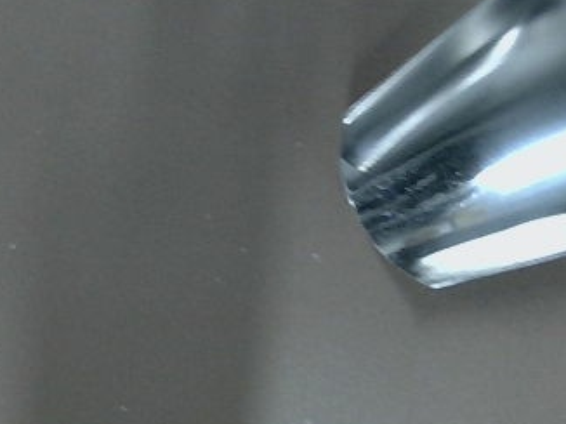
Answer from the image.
Guess how far point (532, 176) is from the lens. [cm] Reply in plain English.
=> Depth: 27.5 cm.
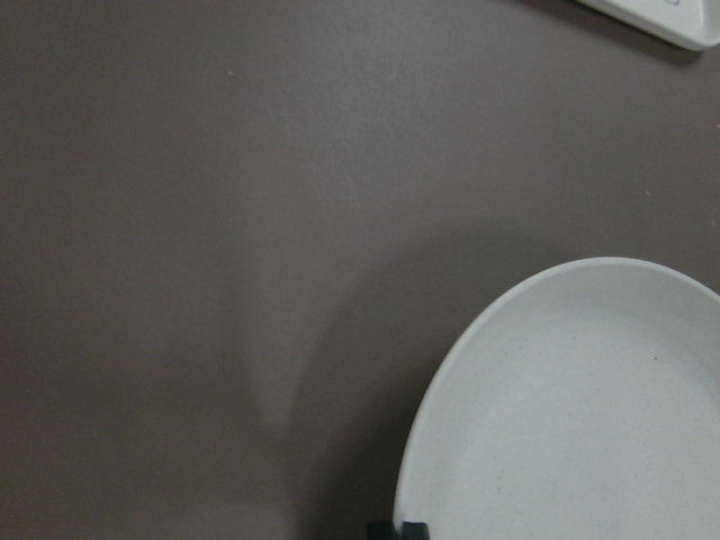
Guess how far point (546, 395) is from the lens. [cm] Reply in plain English.
=> Depth: 21.0 cm.
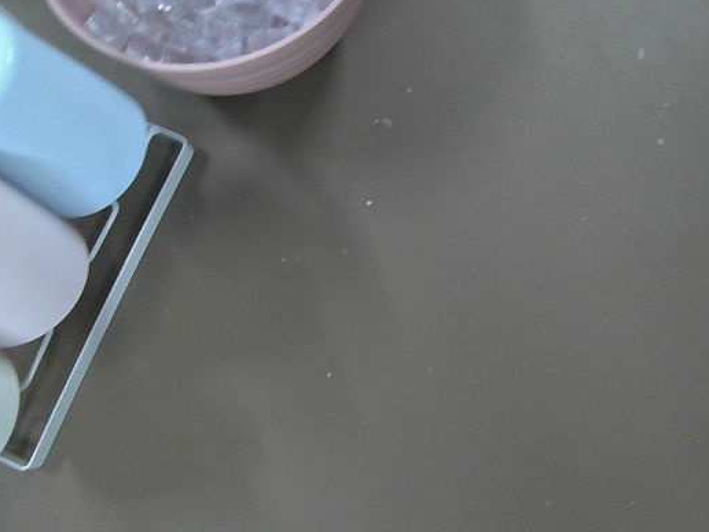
Guess how far point (535, 496) is from the lens. [cm] Reply in plain English.
=> Depth: 35.5 cm.
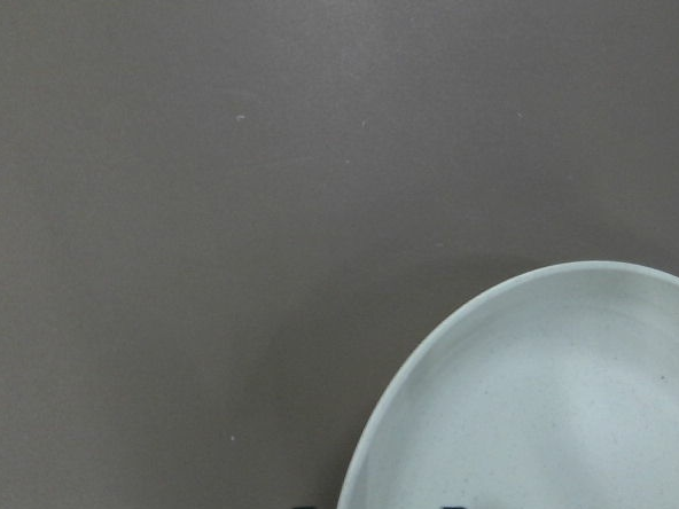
Guess how far point (476, 279) is from the lens. [cm] Reply in plain English.
=> Depth: 19.8 cm.
